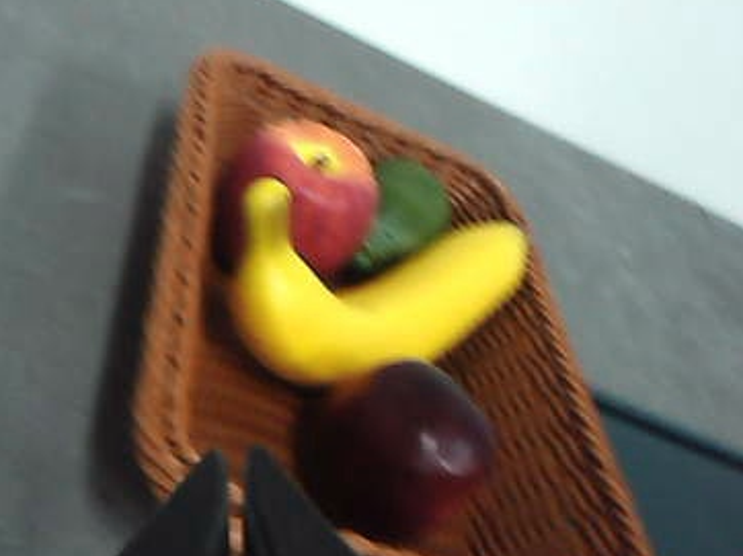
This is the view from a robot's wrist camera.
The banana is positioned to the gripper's right.
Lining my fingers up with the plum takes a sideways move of 5.3 cm right.
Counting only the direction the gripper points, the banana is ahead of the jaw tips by 23.9 cm.
